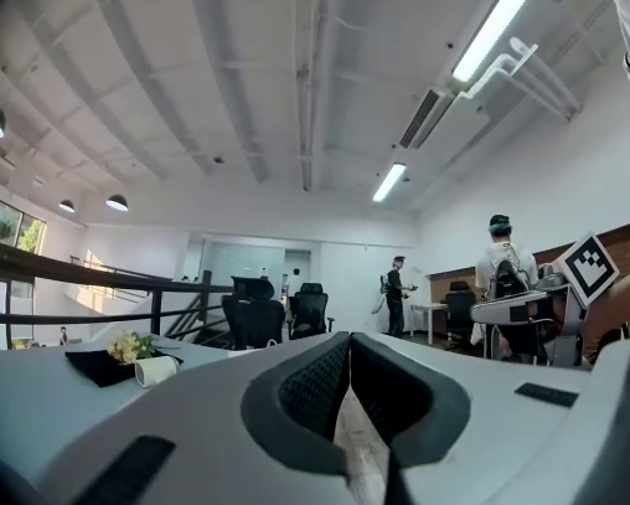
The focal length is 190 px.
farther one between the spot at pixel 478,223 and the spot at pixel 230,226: the spot at pixel 230,226
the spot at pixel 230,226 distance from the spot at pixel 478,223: 5.14 metres
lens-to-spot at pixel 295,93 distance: 1.95 metres
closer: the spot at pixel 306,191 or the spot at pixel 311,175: the spot at pixel 311,175
